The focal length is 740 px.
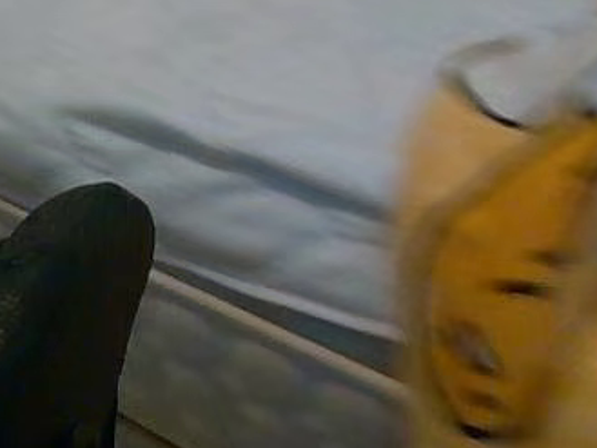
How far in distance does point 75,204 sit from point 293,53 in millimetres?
447

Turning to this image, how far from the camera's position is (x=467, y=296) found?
367 millimetres

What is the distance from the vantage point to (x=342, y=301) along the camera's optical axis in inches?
16.81

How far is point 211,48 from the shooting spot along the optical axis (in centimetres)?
53.3

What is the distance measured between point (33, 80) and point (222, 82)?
13.3cm

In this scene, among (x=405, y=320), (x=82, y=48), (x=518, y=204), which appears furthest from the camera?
(x=82, y=48)

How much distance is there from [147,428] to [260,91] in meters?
0.267

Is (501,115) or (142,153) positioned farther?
(142,153)

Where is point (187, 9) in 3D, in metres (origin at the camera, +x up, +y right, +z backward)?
(0.166, -0.086, -0.574)

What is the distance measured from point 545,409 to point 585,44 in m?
0.192

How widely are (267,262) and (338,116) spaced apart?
0.103 metres

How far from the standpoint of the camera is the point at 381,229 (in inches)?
16.50

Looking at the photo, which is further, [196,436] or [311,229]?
[196,436]

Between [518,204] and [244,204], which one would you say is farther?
[244,204]

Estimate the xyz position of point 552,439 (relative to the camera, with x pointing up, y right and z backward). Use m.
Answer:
(-0.095, 0.112, -0.332)

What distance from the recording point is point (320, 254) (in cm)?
43.0

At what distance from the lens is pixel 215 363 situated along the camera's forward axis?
1.594ft

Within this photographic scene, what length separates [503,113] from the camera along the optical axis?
15.76 inches

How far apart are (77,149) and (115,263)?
16.11 inches

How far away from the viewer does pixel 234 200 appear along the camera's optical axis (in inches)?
17.60

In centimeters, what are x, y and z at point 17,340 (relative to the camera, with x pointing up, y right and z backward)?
(-1.0, -2.5, -6.7)

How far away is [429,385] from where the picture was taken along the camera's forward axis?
1.281 feet

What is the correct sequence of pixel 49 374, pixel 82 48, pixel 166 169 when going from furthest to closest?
pixel 82 48 > pixel 166 169 > pixel 49 374
